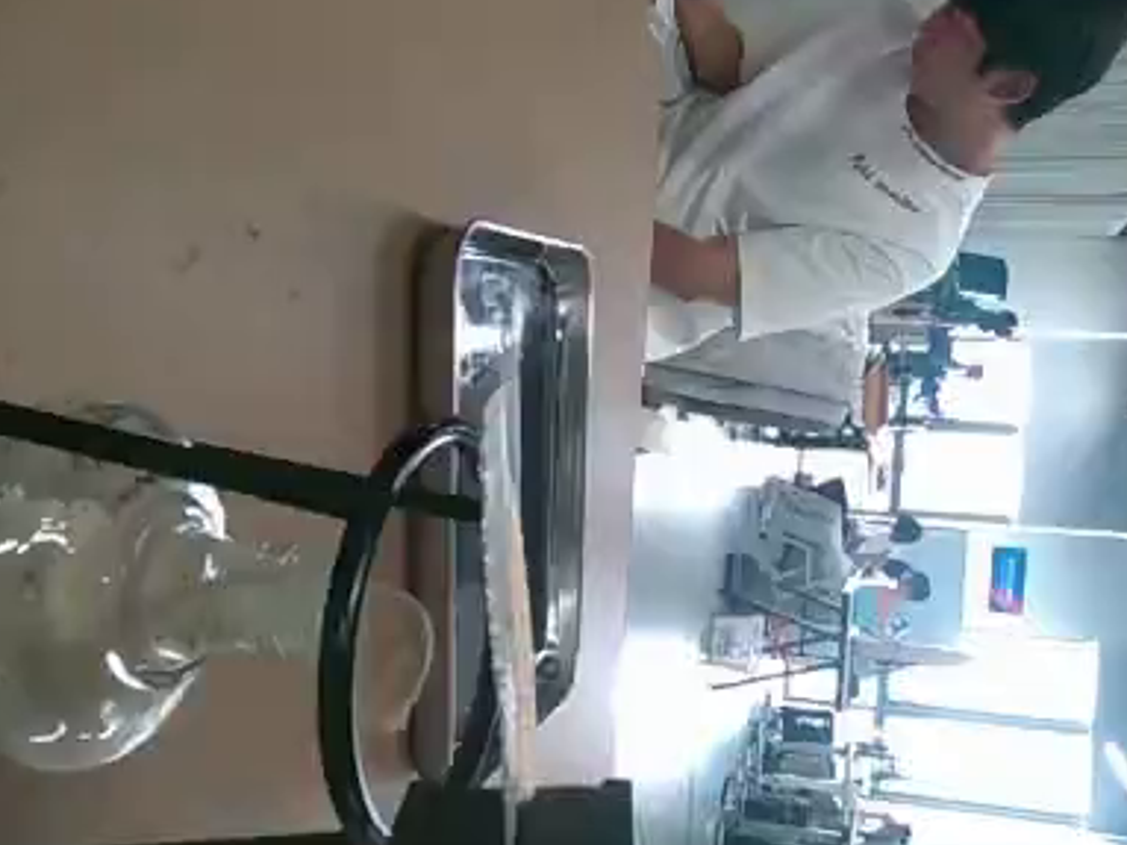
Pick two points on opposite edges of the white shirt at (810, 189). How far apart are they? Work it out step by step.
Real size ≈ 39.3 cm
Opposite edges: (798, 40), (821, 325)
Size in pixels = sqrt((821 - 798)^2 + (325 - 40)^2) = 286 px
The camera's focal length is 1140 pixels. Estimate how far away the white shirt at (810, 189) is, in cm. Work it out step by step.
Distance from the camera = focal length * real size / size in pixels = 1140 * 39.3 / 286 = 156.7 cm
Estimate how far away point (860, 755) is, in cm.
603.6
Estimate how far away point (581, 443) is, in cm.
67.9
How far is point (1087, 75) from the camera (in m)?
1.31
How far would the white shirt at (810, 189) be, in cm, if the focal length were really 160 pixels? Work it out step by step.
Distance from the camera = focal length * real size / size in pixels = 160 * 39.3 / 286 = 22.0 cm
